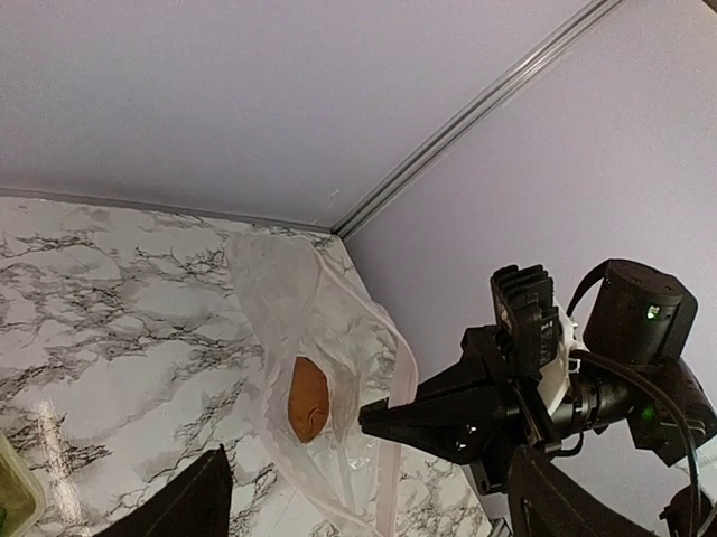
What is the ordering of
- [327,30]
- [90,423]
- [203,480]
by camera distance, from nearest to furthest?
[203,480], [90,423], [327,30]

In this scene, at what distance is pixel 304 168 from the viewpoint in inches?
24.81

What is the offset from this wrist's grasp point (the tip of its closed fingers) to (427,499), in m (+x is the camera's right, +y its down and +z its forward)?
(0.100, 0.313, 0.447)

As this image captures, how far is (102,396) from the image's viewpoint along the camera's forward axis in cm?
30.6

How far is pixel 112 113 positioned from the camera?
0.356 m

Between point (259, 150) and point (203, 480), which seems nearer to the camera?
point (203, 480)

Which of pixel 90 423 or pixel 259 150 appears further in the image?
pixel 259 150

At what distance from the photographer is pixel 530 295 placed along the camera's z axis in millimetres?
153

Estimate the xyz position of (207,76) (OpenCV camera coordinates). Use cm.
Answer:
(-19.2, -24.3, 39.0)

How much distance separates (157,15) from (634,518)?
3.421 ft

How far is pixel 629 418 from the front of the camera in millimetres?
225

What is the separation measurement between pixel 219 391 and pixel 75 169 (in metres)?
0.347

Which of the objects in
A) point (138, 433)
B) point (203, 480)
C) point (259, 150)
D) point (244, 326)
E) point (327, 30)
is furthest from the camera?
point (259, 150)

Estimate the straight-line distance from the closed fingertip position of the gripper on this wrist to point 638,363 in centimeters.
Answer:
20.6

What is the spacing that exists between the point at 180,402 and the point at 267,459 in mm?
122

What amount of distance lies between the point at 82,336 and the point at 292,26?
1.410 feet

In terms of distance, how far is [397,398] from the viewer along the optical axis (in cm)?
20.9

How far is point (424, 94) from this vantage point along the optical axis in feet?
1.968

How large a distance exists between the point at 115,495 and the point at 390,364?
0.508 metres

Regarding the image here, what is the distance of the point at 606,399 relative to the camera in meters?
0.214

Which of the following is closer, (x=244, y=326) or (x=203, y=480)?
(x=203, y=480)

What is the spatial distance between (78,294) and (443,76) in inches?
24.85

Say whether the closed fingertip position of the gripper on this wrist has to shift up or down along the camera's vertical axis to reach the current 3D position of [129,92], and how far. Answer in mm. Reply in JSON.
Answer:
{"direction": "up", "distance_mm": 268}

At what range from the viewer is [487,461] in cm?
20.7

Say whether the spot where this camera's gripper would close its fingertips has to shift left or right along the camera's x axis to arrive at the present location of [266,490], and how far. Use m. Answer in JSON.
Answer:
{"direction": "left", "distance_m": 0.115}

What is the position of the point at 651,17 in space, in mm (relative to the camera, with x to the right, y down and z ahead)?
(554, -501, 466)

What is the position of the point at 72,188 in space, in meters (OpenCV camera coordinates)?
(-0.401, -0.119, 0.400)
